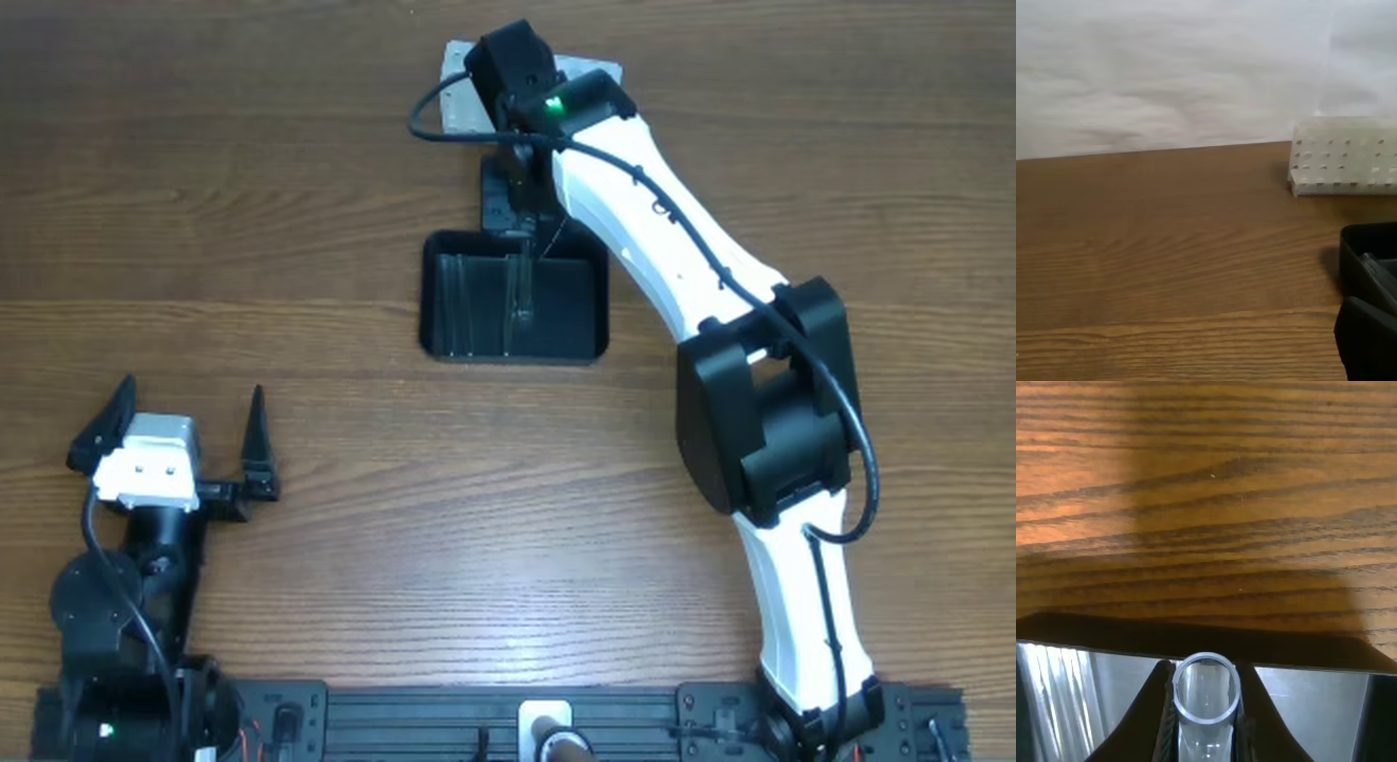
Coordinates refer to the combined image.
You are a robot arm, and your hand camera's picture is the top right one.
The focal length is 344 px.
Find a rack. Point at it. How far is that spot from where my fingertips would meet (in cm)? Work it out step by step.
Where the fingertips would meet: at (1166, 318), depth ≈ 9.6 cm
Rack: at (1359, 159), depth ≈ 44.9 cm
Forward = object depth - fingertip depth = 44.9 - 9.6 = 35.3 cm
Right of the fingertips ≈ 25.5 cm
Down from the fingertips ≈ -7.8 cm
Total distance = √(forward² + right² + down²) = √(35.3² + 25.5² + (-7.8)²) = 44.2 cm
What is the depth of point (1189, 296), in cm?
32.9
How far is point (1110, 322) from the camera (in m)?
0.309
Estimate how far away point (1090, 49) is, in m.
0.550
